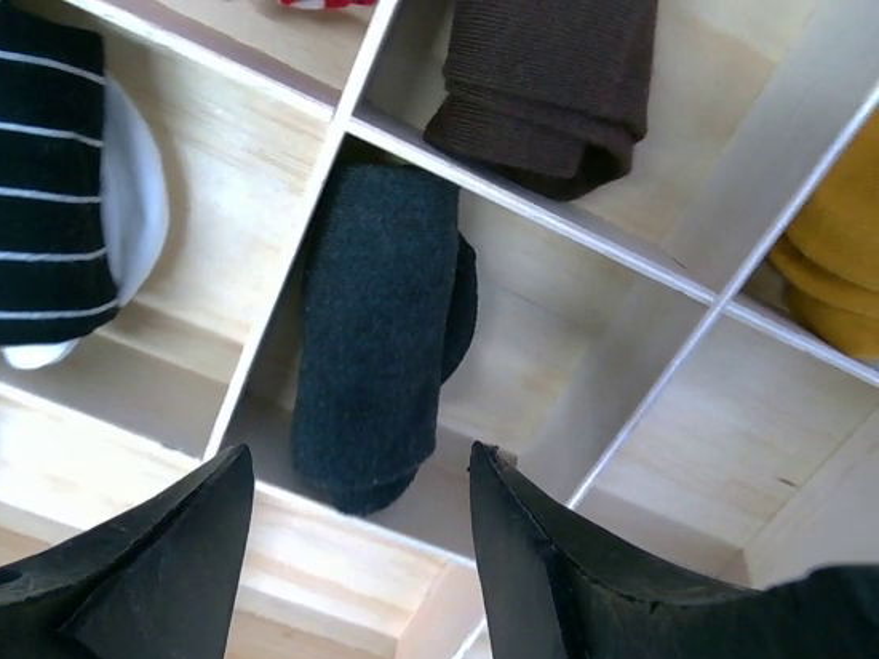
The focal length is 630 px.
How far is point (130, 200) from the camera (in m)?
0.190
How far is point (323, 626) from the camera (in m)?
0.289
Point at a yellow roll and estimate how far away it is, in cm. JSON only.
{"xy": [839, 264], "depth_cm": 16.9}
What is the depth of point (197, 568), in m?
0.106
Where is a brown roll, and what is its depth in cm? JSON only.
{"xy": [544, 72], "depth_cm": 13.8}
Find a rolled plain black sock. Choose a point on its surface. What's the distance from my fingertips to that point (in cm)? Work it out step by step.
Where the fingertips would meet: at (358, 459), depth: about 14.9 cm
Rolled plain black sock: at (376, 328), depth: about 17.2 cm
Ahead = object depth - fingertip depth = 17.2 - 14.9 = 2.3 cm
Right of the fingertips: about 0.4 cm
Down from the fingertips: about -3.3 cm
Straight-line distance = sqrt(ahead^2 + right^2 + down^2) = sqrt(2.3^2 + 0.4^2 + (-3.3)^2) = 4.0 cm
